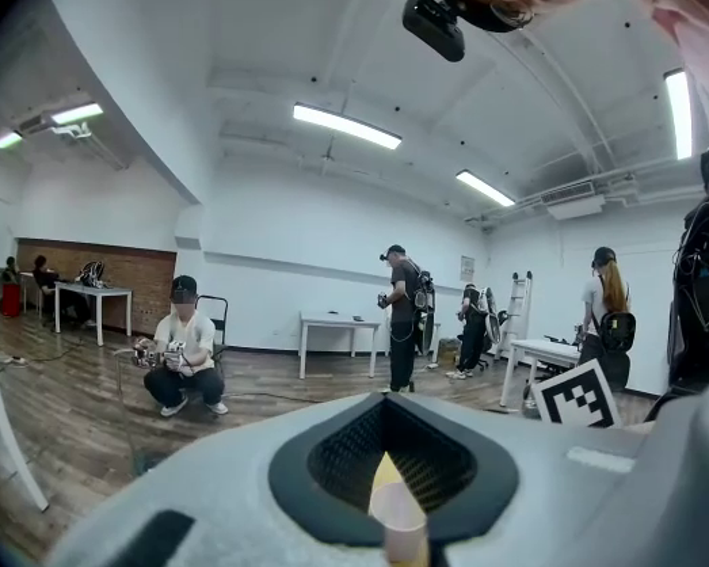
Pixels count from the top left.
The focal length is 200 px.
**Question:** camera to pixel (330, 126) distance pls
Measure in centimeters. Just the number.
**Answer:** 179.7

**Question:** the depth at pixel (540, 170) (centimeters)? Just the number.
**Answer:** 217.6

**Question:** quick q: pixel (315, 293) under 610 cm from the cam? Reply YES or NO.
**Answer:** YES

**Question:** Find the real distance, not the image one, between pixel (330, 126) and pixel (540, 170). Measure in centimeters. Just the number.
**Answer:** 306.4

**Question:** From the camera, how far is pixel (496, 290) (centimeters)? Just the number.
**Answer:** 378.3

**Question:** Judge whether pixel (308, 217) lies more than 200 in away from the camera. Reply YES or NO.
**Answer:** NO

